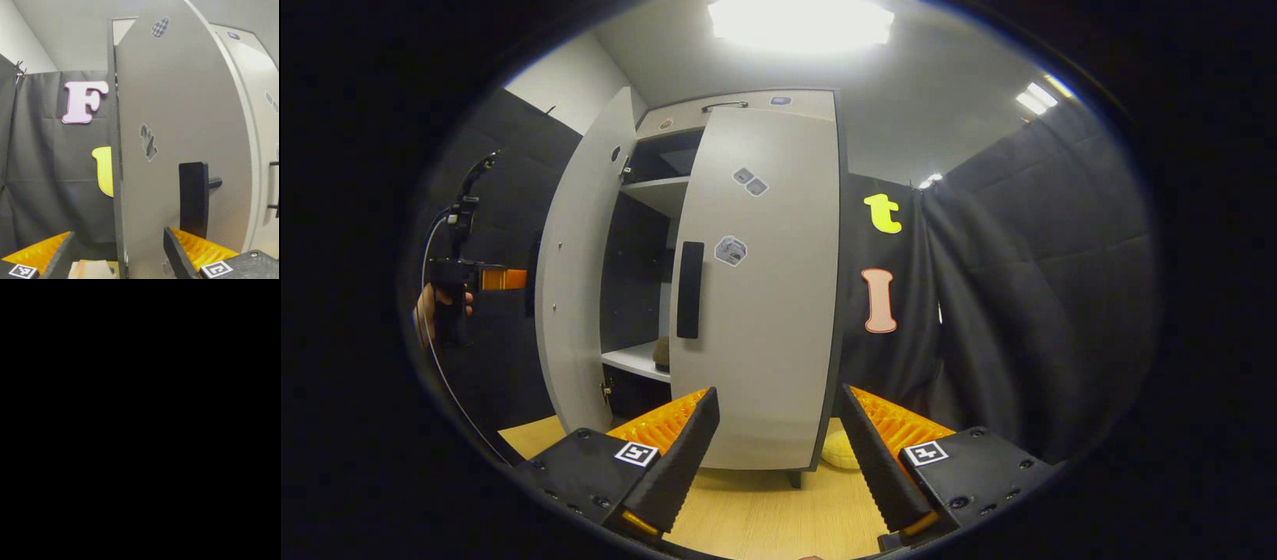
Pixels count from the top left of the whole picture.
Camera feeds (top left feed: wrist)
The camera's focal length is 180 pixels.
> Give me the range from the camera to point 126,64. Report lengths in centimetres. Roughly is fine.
About 36 centimetres from the camera.
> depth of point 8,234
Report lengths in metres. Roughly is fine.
The depth is 0.64 metres.
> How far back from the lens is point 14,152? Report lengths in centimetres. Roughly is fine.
Approximately 85 centimetres.
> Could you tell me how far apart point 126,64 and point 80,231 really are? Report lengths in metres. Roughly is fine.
Best guess: 0.98 metres.
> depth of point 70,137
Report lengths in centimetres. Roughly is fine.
Approximately 99 centimetres.
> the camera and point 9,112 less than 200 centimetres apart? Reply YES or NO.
YES
